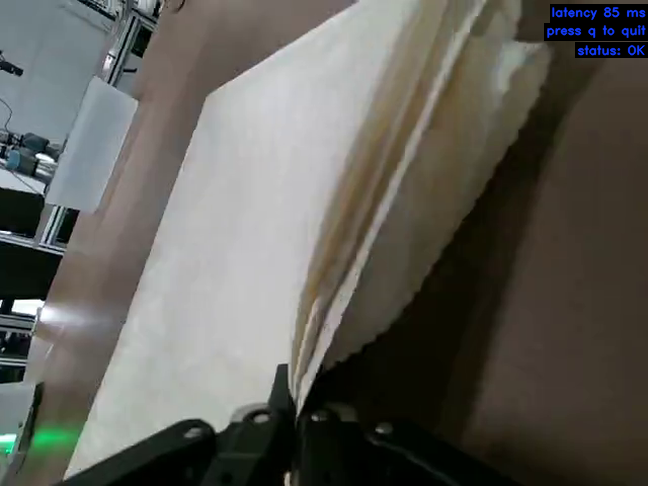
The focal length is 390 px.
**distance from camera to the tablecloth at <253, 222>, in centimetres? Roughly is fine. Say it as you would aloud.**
Twenty-seven centimetres.

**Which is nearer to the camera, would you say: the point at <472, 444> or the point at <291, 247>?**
The point at <472, 444>.

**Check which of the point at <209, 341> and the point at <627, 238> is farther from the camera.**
The point at <209, 341>.

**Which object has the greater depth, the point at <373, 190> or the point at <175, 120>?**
The point at <175, 120>.

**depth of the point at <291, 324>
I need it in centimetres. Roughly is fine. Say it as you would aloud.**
Nineteen centimetres.

